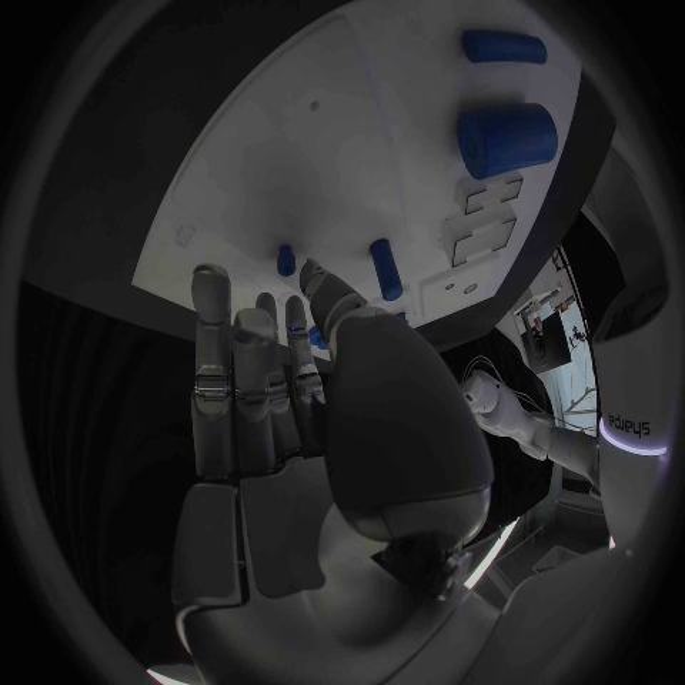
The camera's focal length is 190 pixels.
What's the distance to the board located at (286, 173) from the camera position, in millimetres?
Roughly 79 mm
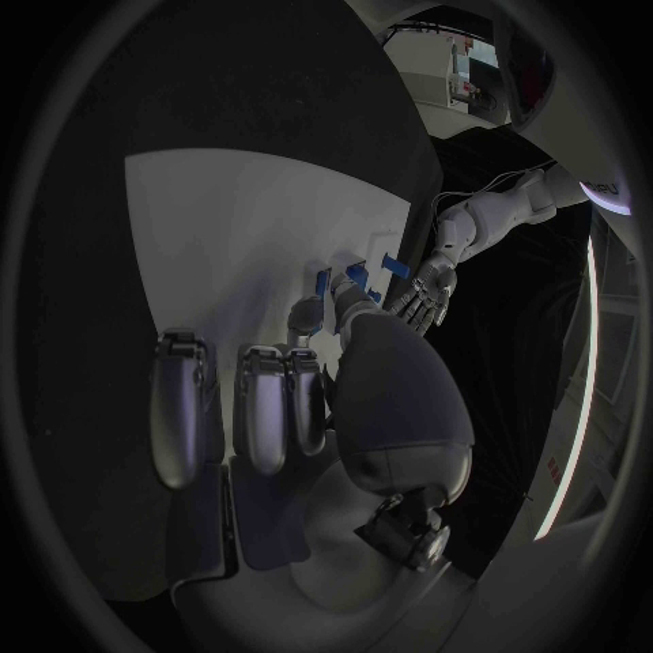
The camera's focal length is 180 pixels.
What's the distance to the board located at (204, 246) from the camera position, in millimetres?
Roughly 84 mm
